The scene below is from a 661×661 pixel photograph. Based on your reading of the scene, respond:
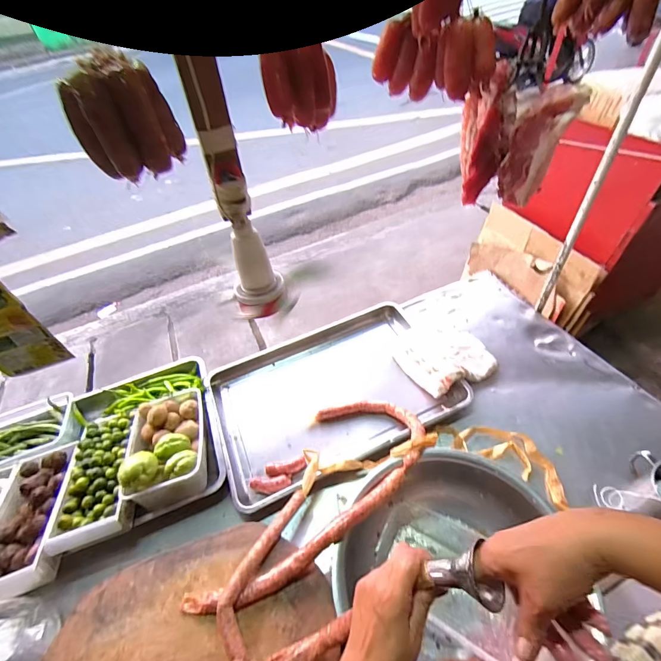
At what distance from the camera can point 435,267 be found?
2.171 m

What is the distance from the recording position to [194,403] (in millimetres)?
807

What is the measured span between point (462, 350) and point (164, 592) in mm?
803

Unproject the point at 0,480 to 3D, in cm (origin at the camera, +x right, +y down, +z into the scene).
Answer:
(-68.2, 31.1, 71.8)

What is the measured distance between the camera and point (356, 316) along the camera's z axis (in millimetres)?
1072

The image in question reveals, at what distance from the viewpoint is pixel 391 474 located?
2.049 feet

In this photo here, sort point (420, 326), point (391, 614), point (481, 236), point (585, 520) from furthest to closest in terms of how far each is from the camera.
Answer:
point (481, 236)
point (420, 326)
point (391, 614)
point (585, 520)

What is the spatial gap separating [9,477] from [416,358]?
93.3 cm

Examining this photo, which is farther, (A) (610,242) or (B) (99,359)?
(B) (99,359)

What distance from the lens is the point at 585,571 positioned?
25.5 cm

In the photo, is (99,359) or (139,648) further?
(99,359)

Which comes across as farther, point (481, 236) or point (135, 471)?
point (481, 236)

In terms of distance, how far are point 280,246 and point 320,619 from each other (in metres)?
2.542

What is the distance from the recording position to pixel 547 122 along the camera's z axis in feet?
1.515

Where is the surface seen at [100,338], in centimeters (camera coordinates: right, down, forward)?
(-143.2, 5.0, 215.7)

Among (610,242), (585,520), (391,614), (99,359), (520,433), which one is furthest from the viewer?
(99,359)

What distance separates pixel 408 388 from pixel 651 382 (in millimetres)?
1329

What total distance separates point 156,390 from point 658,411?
3.864ft

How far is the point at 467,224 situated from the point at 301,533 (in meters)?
2.150

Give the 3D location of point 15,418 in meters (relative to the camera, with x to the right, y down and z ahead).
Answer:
(-0.799, 0.222, 0.878)

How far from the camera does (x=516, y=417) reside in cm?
79.4

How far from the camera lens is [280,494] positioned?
697 millimetres

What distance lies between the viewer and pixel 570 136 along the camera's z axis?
133.1 centimetres
